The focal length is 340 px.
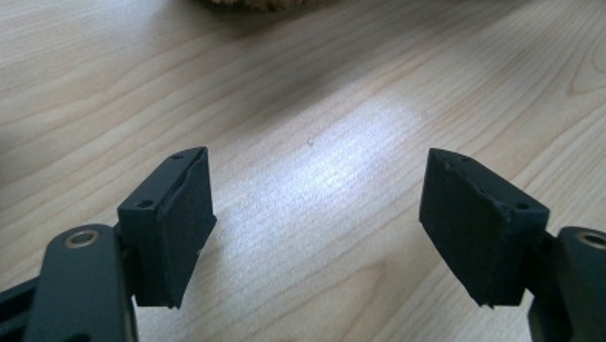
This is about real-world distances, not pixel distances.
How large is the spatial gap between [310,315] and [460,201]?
0.188 ft

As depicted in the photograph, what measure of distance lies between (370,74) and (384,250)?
8.4 cm

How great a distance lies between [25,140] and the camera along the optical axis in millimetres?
122

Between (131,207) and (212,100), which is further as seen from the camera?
(212,100)

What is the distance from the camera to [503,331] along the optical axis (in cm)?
11.0

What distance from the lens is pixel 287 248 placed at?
11.4 cm

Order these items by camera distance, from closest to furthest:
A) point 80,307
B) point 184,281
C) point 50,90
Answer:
1. point 80,307
2. point 184,281
3. point 50,90

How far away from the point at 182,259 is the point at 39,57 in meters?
0.126

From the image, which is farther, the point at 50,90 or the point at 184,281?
the point at 50,90

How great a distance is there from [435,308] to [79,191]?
0.128m

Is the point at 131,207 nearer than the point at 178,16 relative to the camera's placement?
Yes

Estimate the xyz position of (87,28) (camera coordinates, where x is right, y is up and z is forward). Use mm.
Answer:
(-99, 66, 152)

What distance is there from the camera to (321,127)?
140 mm

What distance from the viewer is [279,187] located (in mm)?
125

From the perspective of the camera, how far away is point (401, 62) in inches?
6.50

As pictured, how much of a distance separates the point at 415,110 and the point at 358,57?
38 mm

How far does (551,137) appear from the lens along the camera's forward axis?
15.3 cm

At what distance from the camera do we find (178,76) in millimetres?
145

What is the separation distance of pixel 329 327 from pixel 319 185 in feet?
0.162

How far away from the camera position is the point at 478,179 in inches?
3.19

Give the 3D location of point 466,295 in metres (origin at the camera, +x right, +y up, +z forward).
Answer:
(0.056, -0.042, 0.114)

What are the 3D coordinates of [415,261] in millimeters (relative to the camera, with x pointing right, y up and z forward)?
(39, -32, 118)

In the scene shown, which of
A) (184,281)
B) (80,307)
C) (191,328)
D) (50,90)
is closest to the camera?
(80,307)
